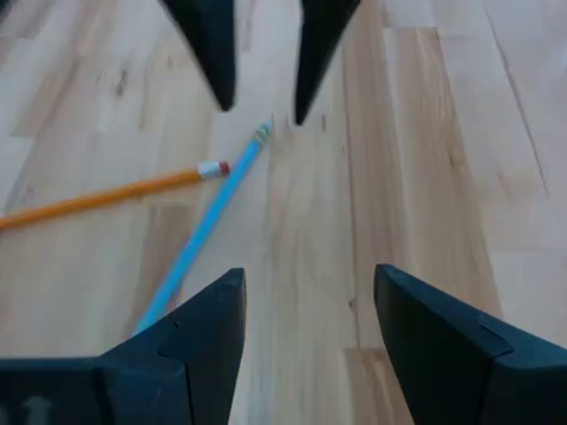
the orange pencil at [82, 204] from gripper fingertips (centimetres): 19.5
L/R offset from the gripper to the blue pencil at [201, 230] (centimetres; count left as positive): 5.5
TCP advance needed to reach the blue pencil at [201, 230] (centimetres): 12.1
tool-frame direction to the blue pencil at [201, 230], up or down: down
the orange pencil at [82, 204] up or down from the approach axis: down
